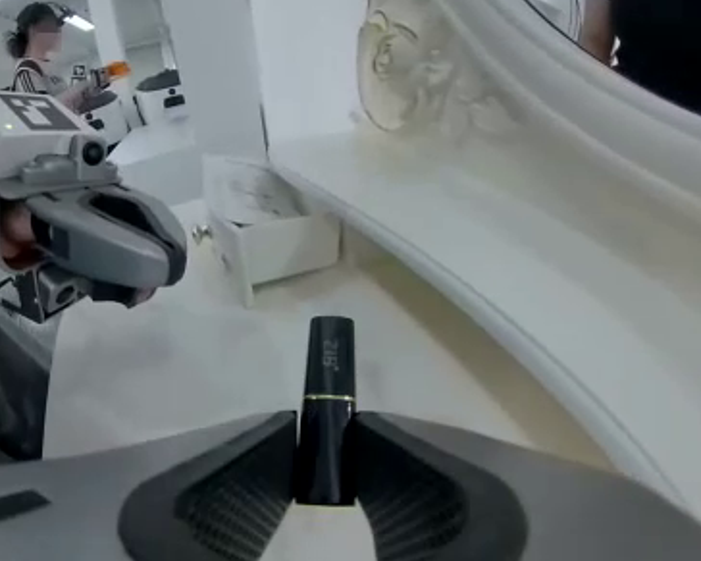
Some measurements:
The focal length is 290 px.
camera range to the black tube at (326, 392): 4.6 inches.
d_depth(the surface at (243, 255), the surface at (415, 407)): 1.4 inches.
camera-to-surface at (451, 39) distance: 7.6 inches.
3D distance between the surface at (135, 170) and the black tube at (326, 392): 42.0 inches.
the surface at (135, 170) z distance from camera: 31.3 inches.
